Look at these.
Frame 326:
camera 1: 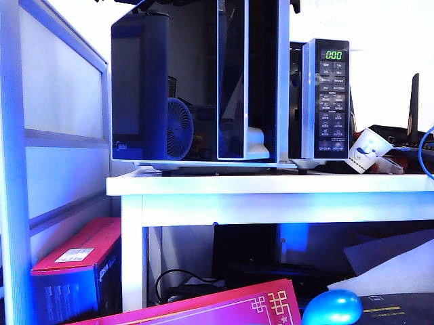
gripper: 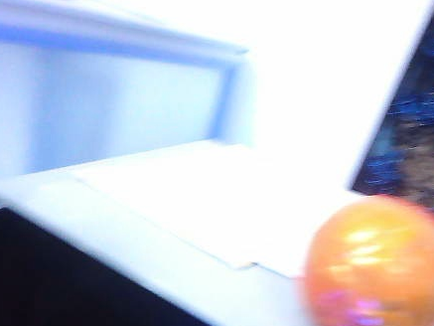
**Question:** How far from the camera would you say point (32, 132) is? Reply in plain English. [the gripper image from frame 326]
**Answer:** Its depth is about 20.8 in.

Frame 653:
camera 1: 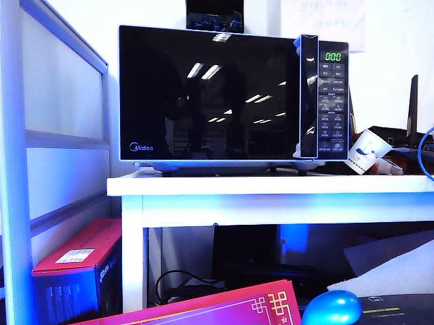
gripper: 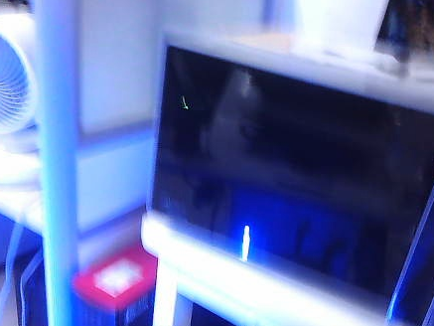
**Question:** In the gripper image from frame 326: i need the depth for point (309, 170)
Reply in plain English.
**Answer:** It's roughly 32.4 in from the lens.

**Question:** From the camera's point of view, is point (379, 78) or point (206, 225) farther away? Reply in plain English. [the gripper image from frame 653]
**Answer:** It's point (206, 225).

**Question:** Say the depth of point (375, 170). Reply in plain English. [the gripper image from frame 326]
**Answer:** Roughly 24.1 in.

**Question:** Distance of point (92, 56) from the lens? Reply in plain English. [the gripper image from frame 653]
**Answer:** 27.2 in, roughly.

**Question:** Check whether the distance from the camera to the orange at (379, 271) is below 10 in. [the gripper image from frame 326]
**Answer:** yes

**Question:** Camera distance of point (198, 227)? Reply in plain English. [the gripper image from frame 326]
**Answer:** 11.9 in or so.

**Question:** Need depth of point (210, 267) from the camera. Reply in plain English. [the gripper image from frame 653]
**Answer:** I'd say 22.7 in.

